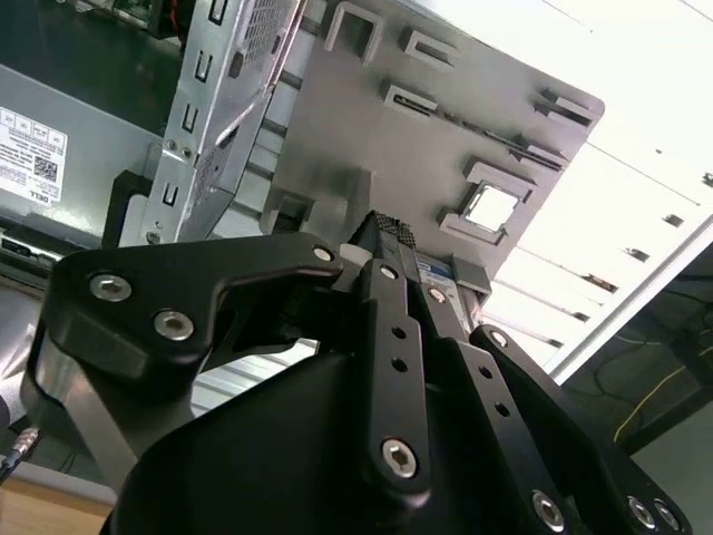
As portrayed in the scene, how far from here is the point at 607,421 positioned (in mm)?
1714

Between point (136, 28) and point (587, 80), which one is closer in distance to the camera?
point (136, 28)

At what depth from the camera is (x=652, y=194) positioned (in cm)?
36.9

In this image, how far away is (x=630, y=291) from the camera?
0.420m

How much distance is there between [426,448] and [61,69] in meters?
0.354

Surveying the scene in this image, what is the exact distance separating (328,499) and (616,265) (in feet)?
1.391

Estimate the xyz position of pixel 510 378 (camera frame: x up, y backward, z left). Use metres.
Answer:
(-0.029, -0.112, -0.040)

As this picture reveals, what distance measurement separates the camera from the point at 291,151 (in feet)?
1.165

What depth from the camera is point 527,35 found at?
309 millimetres

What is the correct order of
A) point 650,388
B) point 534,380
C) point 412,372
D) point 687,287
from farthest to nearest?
1. point 650,388
2. point 687,287
3. point 534,380
4. point 412,372

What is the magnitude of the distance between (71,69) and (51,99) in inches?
5.52

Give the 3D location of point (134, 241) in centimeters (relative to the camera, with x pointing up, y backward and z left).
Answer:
(1.1, -21.4, 10.7)

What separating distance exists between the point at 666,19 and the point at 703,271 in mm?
1315

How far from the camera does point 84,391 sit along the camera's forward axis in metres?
0.071

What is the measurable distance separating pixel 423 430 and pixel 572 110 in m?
0.305

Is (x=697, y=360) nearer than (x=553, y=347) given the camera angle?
No

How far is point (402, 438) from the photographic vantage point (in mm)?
69

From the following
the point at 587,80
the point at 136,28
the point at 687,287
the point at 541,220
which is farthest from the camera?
the point at 687,287

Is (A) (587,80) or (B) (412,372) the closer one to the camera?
(B) (412,372)

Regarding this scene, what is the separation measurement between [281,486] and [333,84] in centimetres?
31.1

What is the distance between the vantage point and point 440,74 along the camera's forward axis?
0.317 meters

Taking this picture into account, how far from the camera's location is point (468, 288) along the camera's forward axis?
14.72 inches

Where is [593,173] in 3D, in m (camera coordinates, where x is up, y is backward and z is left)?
(0.075, -0.361, -0.196)
